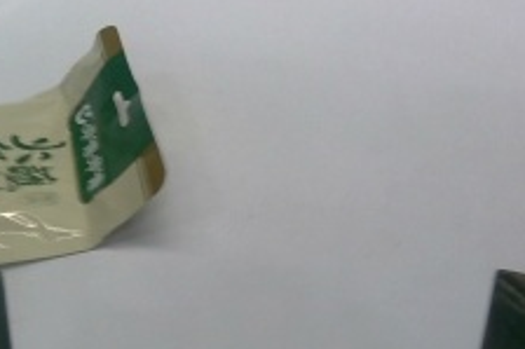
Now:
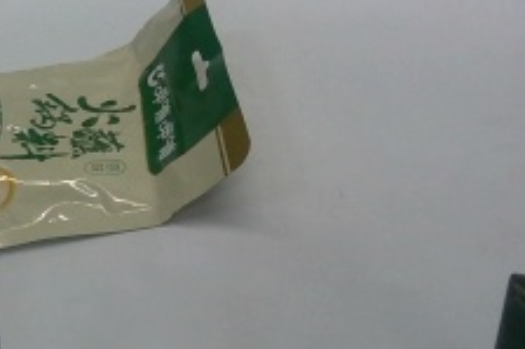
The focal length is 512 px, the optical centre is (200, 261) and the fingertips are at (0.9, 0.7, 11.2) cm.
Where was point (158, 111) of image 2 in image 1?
[86, 146]
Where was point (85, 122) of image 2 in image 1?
[19, 159]
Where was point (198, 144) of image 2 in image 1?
[122, 174]
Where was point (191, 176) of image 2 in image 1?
[117, 204]
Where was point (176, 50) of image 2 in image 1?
[100, 91]
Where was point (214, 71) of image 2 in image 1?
[133, 109]
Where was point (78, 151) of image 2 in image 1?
[13, 185]
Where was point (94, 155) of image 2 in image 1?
[29, 189]
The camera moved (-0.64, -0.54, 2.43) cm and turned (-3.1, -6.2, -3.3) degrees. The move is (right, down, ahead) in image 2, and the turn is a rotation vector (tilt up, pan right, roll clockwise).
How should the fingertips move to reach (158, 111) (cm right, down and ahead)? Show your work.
Match in image 1: (86, 146)
Lens distortion: small
Corrected for the turn = (86, 146) rotated by (3.1, 6.2, 3.3) degrees = (149, 114)
Shift in x = 149 - 158 = -9 px, too small to triangulate
Depth ≈ 23.2 cm
Right of the camera = (x - centre x) * depth / focal length = (158 - 200) * 23.2 / 512 = -1.9 cm
Down from the camera = (y - centre y) * depth / focal length = (111 - 261) * 23.2 / 512 = -6.8 cm
From the fingertips = (right, down, depth) - fingertips = (-1.9, -6.8, 23.2) - (0.9, 0.7, 11.2) = (-2.8, -7.5, 12.0) cm
Between the fingers? no
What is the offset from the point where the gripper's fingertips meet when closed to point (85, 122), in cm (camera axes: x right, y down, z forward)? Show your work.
Match in image 1: (19, 159)
Lens distortion: small
Corrected for the turn = (19, 159) rotated by (3.1, 6.2, 3.3) degrees = (84, 125)
Shift in y = 125 - 122 = 3 px, too small to triangulate
Depth ≈ 23.5 cm
Right of the camera = (x - centre x) * depth / focal length = (85 - 200) * 23.5 / 512 = -5.3 cm
Down from the camera = (y - centre y) * depth / focal length = (122 - 261) * 23.5 / 512 = -6.4 cm
From the fingertips = (right, down, depth) - fingertips = (-5.3, -6.4, 23.5) - (0.9, 0.7, 11.2) = (-6.2, -7.1, 12.3) cm
Between the fingers? no
